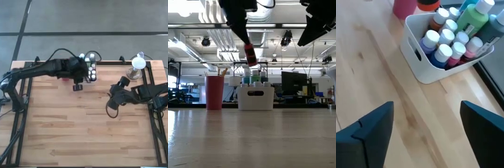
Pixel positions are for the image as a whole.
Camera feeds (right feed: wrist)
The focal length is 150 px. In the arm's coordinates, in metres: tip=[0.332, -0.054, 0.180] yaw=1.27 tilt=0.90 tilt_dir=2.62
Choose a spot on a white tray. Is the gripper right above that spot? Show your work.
White tray: at (422, 60)
Spot straight below the gripper: (393, 143)
Gap right in the picture ≈ 0.036 m
Gap up in the picture ≈ 0.145 m
Picture right, in the arm's axes = (cos(yaw), sin(yaw)) = (cos(1.27), sin(1.27)) = (0.296, 0.955)
Picture up, in the arm's axes = (-sin(yaw), cos(yaw)) = (-0.955, 0.296)
Move = gap right * picture right + gap up * picture up = 0.036 * (0.296, 0.955) + 0.145 * (-0.955, 0.296) = (-0.128, 0.077) m
New position = tip + move = (0.332, -0.054) + (-0.128, 0.077) = (0.204, 0.023) m
Distance to move = sqrt((-0.128)^2 + 0.077^2) = 0.149 m
Lined up (within 0.02 m)? 0.149 >= 0.02, so no
